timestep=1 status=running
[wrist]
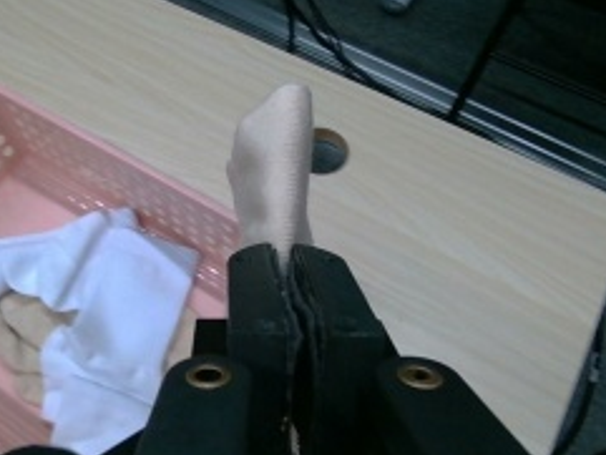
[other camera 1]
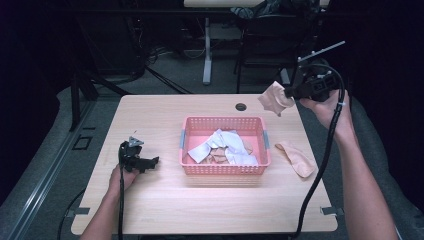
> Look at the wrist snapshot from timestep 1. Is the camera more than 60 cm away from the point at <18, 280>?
no
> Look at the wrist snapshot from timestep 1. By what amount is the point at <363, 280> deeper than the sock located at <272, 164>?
30.1 cm
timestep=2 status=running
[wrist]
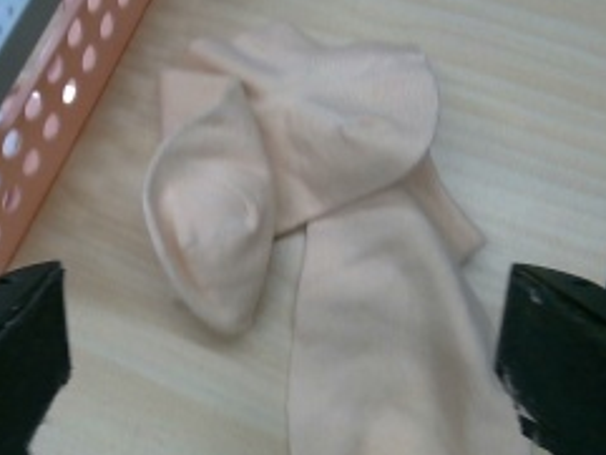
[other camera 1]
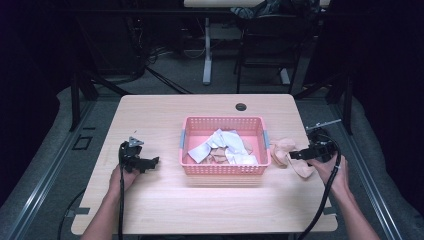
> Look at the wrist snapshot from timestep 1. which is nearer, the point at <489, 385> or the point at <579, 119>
the point at <489, 385>
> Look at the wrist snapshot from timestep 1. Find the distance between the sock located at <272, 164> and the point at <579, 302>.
38.3 cm
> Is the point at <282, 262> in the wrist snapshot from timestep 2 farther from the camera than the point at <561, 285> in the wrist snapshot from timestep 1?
no
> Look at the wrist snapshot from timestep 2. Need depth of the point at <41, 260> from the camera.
19.8 cm
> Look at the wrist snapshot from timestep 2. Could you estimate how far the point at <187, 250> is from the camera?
19.5 cm
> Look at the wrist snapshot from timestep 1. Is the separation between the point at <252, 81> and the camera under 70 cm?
yes
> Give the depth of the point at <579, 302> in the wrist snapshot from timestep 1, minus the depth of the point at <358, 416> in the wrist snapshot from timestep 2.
25.3 cm
